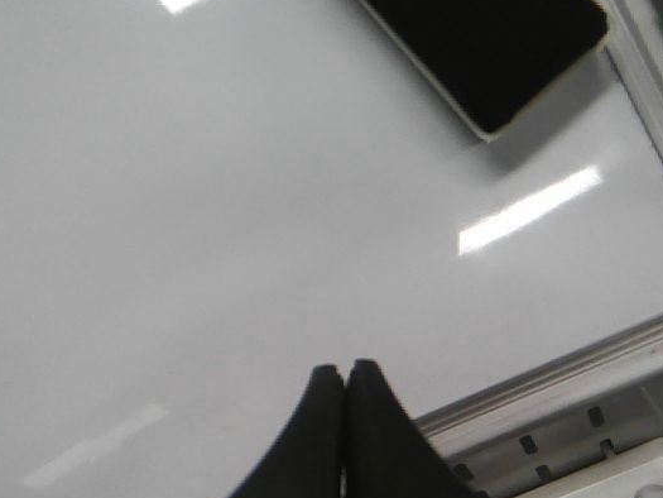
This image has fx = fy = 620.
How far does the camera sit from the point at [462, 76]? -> Around 20.5 centimetres.
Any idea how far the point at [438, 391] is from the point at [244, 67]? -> Around 14.6 centimetres.
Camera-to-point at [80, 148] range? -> Around 25.5 centimetres.
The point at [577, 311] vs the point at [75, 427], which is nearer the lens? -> The point at [577, 311].
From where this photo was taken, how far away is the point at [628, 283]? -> Around 22.3 centimetres.
